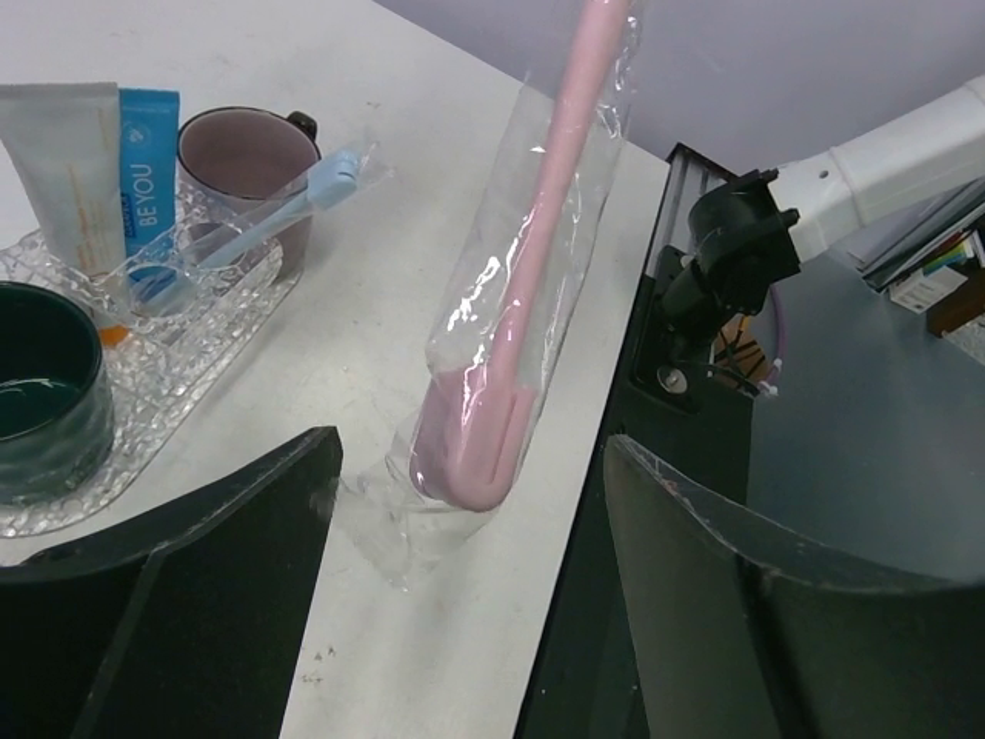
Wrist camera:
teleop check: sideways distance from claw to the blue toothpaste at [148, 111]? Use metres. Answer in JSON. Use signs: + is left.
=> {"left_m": 0.168}
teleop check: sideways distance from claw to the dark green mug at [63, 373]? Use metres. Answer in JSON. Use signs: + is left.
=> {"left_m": 0.236}
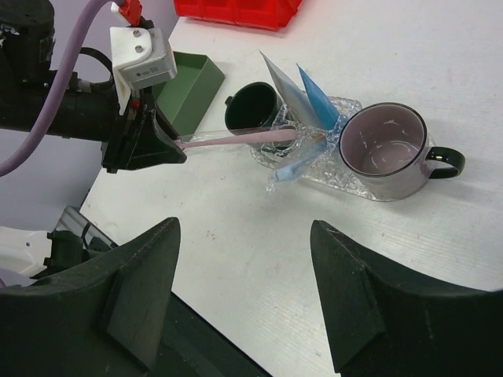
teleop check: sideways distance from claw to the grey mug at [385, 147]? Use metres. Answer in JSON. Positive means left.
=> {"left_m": -0.177}
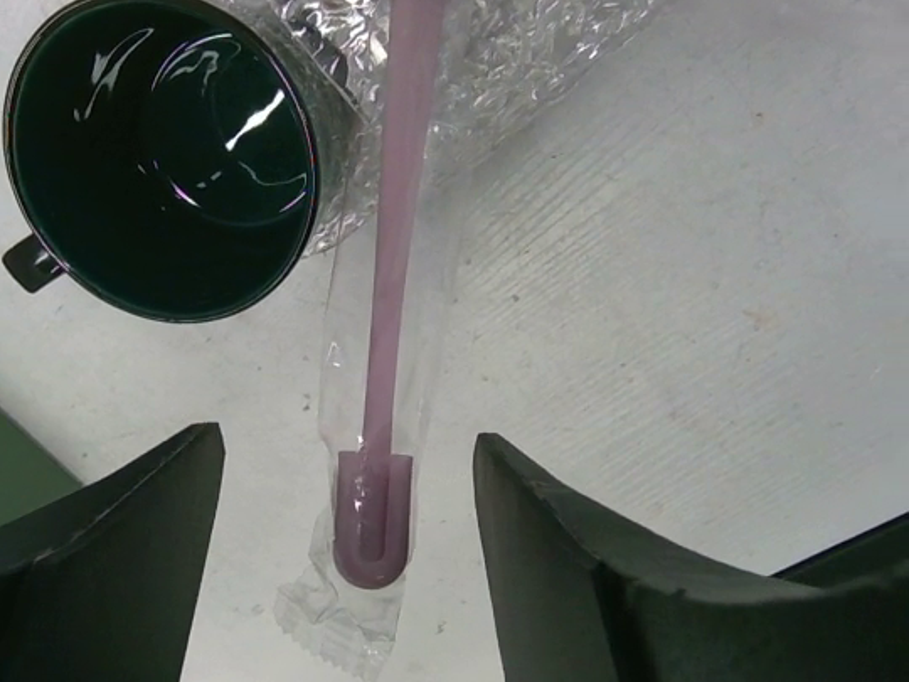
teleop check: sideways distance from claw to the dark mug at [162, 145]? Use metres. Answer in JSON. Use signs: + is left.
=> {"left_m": 0.075}
